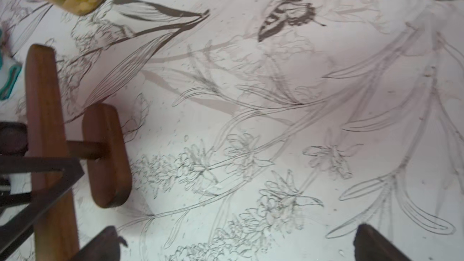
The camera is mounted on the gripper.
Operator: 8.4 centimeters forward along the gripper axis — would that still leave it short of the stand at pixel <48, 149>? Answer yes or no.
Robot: yes
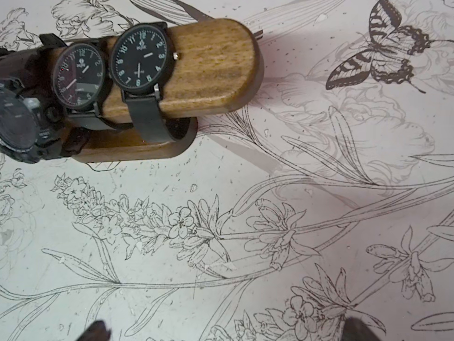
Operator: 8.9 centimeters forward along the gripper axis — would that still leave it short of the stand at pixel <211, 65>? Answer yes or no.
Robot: yes
